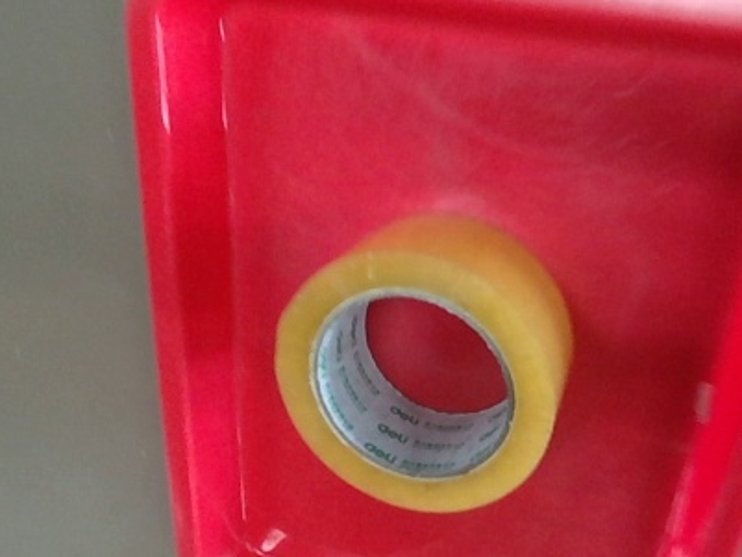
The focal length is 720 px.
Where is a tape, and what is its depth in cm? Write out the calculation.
Location: (413, 456)
Edge pixels: (312, 449), (555, 287)
Apparent span = sqrt((555 - 312)^2 + (449 - 287)^2) = 292 px
True span: about 12.0 cm
Depth = focal length * true span / apparent span = 720 * 12.0 / 292 = 29.6 cm
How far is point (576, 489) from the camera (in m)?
0.332
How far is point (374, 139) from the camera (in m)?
0.289
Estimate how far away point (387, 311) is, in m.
0.321
